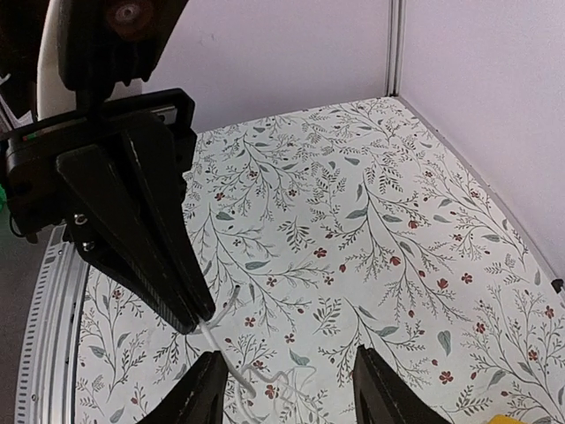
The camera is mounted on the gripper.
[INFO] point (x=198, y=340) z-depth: 34.4cm
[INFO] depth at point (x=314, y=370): 30.7cm
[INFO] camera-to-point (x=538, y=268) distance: 33.8cm
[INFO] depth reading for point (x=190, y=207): 50.7cm
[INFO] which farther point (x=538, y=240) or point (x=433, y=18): point (x=433, y=18)
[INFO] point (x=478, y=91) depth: 44.4cm
